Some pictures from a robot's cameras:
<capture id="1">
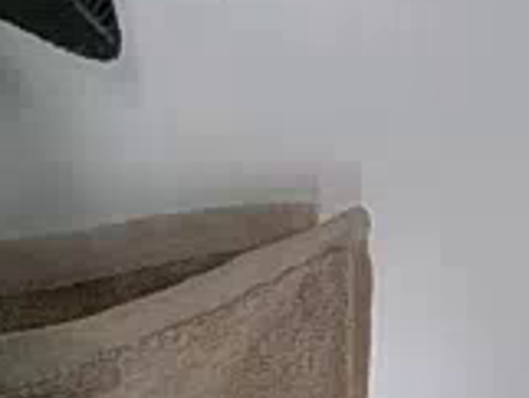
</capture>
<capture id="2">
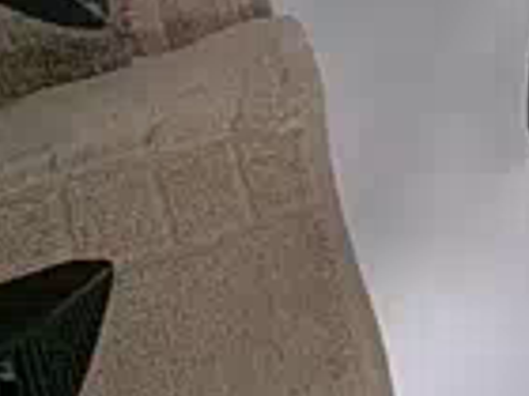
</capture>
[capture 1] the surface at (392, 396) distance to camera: 292 mm
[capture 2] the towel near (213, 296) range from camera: 300 mm
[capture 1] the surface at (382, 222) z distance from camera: 274 mm
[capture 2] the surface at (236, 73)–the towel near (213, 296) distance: 79 mm
